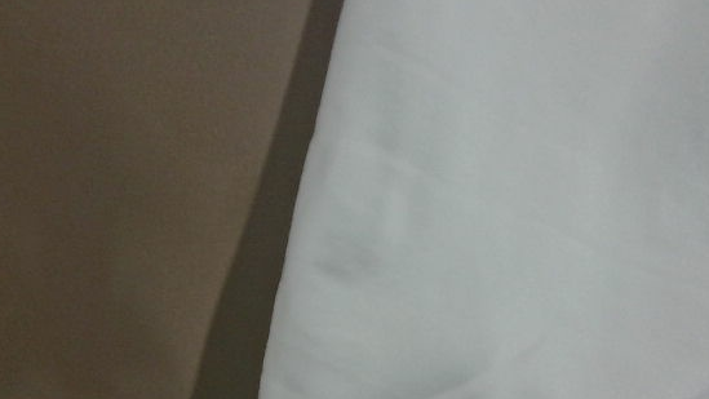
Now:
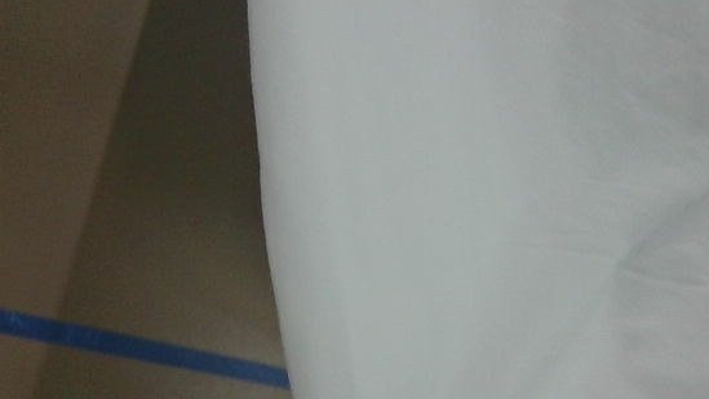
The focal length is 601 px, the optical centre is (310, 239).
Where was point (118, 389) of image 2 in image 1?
out of view
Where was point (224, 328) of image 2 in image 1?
out of view
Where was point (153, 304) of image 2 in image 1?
out of view
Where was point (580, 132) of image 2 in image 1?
out of view
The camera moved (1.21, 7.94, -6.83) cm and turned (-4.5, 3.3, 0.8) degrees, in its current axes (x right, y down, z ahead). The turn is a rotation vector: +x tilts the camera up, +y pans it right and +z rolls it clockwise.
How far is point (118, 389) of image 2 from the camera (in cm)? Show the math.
Match in image 1: out of view, so can't triangulate
Depth by eye ~ 25.0 cm
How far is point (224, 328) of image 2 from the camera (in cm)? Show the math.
Match in image 1: out of view, so can't triangulate
Depth by eye ~ 26.0 cm
